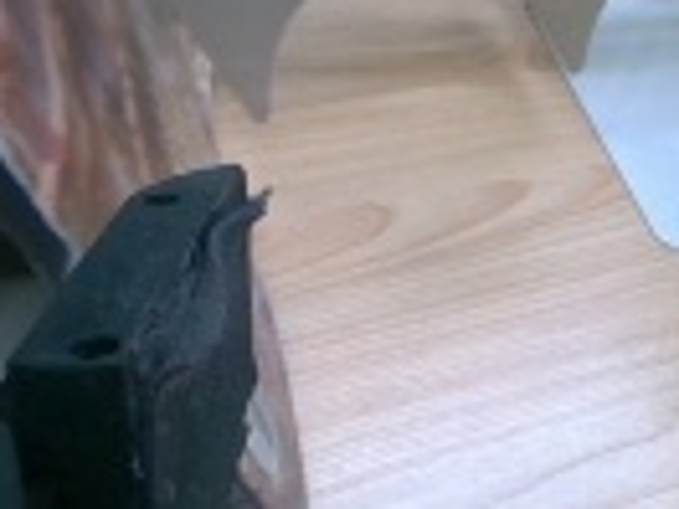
depth diff pixel (352, 141) - pixel (645, 455) (centimeters) = 5.9
distance camera to pixel (383, 305) (centimeters) = 32.0
how much farther pixel (398, 475) is than pixel (126, 475) (centimeters) = 21.2
closer one (pixel (342, 305), pixel (54, 131)) = pixel (54, 131)
